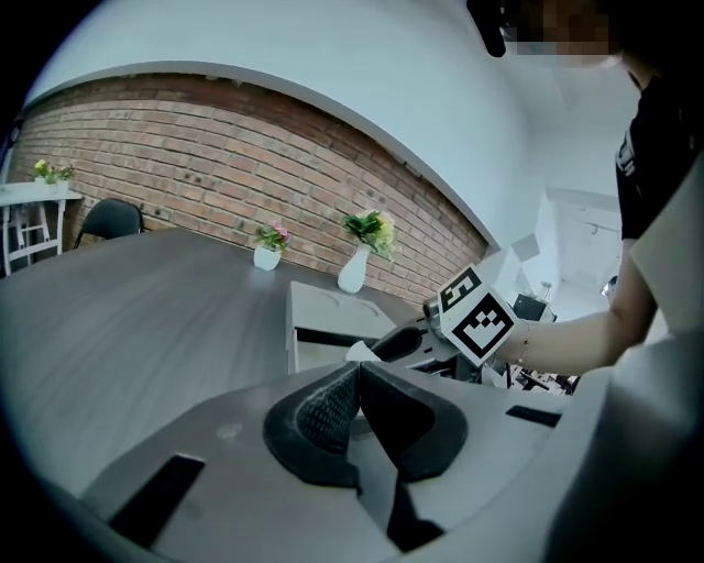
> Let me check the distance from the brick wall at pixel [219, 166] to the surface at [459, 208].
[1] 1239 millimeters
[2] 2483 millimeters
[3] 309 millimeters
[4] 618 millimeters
1
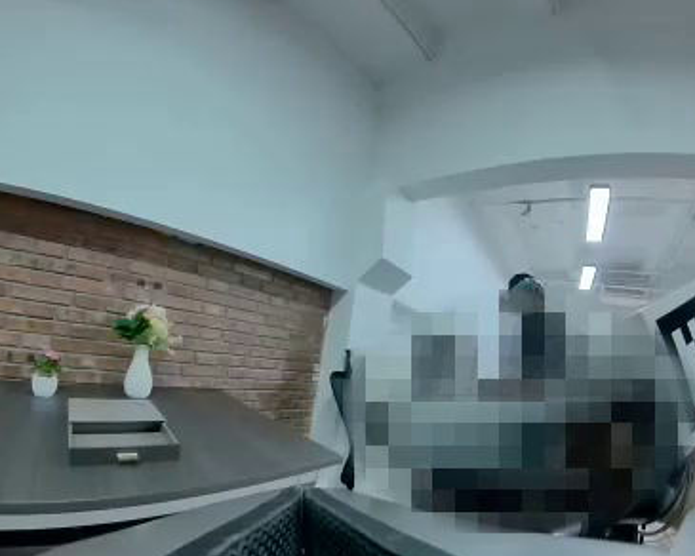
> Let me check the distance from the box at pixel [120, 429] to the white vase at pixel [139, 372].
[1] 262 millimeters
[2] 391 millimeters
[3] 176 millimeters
2
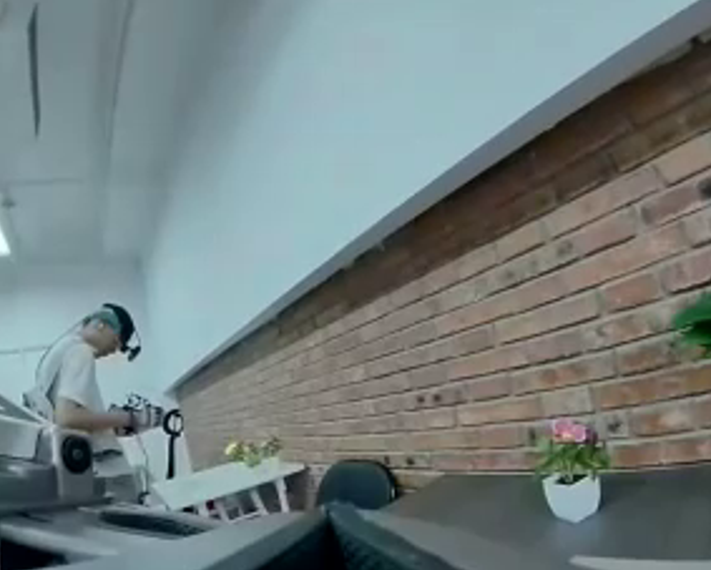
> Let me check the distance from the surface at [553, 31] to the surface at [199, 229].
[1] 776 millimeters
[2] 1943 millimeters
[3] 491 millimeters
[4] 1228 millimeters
2
